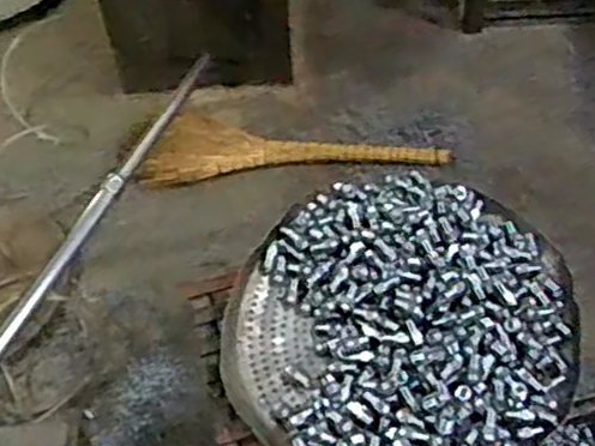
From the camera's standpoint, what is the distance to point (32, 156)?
200.7 cm

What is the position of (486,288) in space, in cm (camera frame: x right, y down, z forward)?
(21.1, 7.3, 84.6)

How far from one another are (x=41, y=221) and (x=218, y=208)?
395mm

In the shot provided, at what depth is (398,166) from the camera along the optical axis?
1.977 m

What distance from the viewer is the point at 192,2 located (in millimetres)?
1928

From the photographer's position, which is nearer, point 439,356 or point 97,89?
point 439,356

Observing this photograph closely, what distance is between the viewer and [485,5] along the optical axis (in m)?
2.301

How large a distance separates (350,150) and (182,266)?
0.497 meters

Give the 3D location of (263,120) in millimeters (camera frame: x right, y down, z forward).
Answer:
(-92, -284, 2139)

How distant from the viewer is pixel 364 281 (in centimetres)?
87.8

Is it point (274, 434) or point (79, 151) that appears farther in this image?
point (79, 151)

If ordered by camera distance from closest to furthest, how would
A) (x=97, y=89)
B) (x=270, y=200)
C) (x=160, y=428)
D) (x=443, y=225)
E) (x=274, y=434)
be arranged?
(x=274, y=434), (x=443, y=225), (x=160, y=428), (x=270, y=200), (x=97, y=89)

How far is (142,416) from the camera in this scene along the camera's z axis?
1.557 metres

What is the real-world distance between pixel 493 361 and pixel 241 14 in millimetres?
1366

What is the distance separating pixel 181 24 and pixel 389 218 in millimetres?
1247

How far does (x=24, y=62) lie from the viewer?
2074mm

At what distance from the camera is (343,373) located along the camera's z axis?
32.43 inches

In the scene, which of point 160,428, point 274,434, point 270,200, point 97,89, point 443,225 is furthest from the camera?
point 97,89

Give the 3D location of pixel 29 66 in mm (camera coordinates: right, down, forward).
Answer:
(-692, -411, 2086)

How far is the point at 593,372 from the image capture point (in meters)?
1.455

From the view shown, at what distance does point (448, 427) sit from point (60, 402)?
105.6cm

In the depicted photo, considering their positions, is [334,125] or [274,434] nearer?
[274,434]

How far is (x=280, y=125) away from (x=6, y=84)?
2.326 feet
